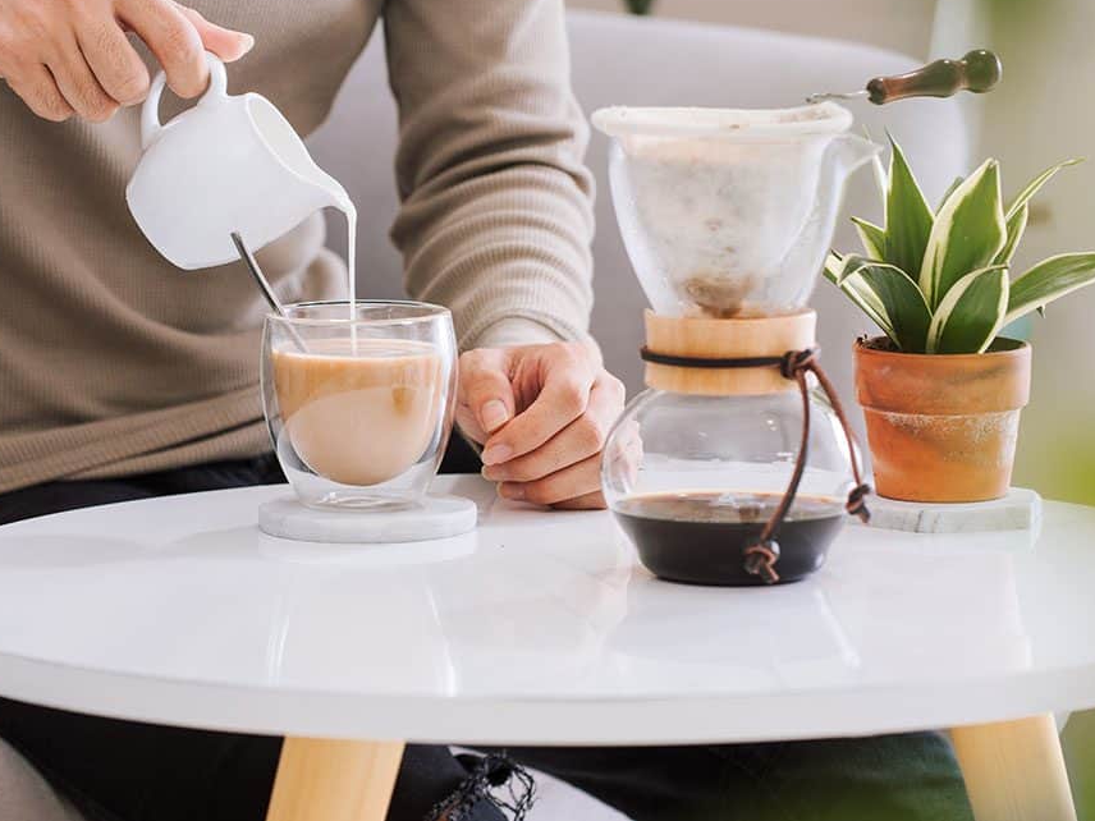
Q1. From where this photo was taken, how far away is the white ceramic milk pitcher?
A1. About 1106 millimetres

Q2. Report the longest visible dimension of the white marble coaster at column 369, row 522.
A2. About 102 millimetres

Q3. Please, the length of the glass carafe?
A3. About 202 millimetres

